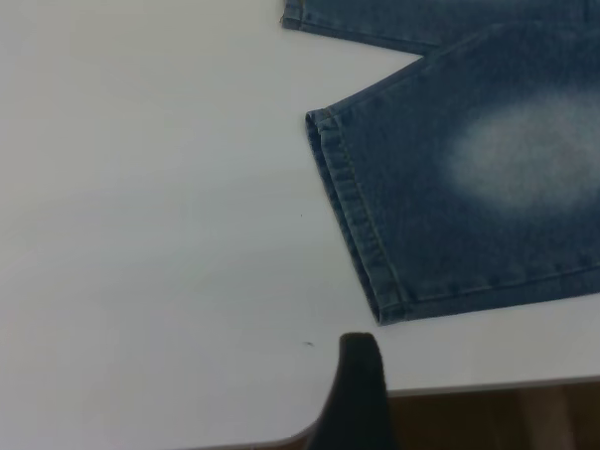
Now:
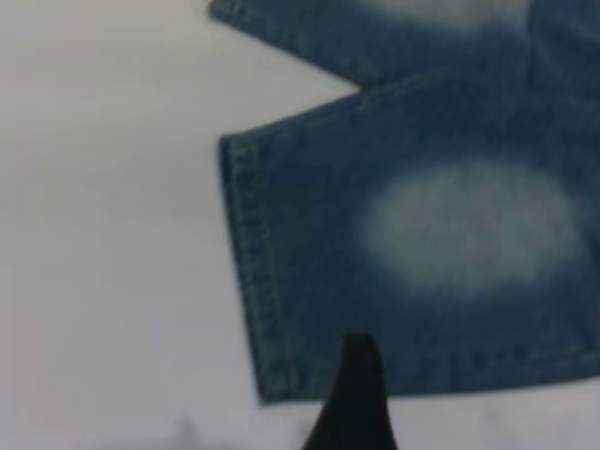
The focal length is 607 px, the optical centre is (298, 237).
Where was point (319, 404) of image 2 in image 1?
[431, 320]
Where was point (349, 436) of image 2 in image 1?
on the gripper
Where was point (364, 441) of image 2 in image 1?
on the gripper
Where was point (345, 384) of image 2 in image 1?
on the gripper
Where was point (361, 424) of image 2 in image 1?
on the gripper
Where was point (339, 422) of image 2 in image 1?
on the gripper
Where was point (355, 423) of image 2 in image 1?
on the gripper
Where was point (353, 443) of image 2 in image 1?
on the gripper
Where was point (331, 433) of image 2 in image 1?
on the gripper
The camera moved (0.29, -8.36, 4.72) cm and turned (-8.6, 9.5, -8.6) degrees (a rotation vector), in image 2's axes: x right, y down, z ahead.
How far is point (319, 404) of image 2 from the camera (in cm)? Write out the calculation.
Match in image 1: (431, 320)
Lens distortion: small
Without the rotation = (431, 320) rotated by (8.6, -9.5, 8.6) degrees = (321, 239)
Shift in y = 239 - 404 = -165 px
Pixels from centre = 239 - 237 = 2 px
Depth = (focal length * move down - pixels from centre * move ahead) / shift = (607 * (-8.36) - 2 * 4.72) / (-165) = (-5074.52 - 9.44) / (-165) = -5083.96 / (-165) = 30.8 cm
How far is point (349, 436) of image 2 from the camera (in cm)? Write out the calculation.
Match in image 1: it moves with the camera, so can't triangulate
Depth by eye: about 8.8 cm
